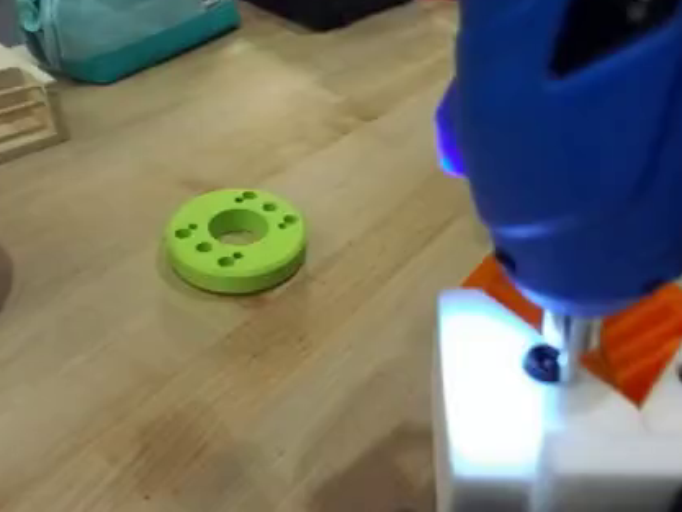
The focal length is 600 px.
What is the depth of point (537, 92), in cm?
10.8
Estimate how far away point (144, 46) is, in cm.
56.4
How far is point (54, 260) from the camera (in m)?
0.369
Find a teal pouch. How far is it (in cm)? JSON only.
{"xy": [128, 4], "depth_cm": 54.7}
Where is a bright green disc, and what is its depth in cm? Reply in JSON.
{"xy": [233, 236], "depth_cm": 40.9}
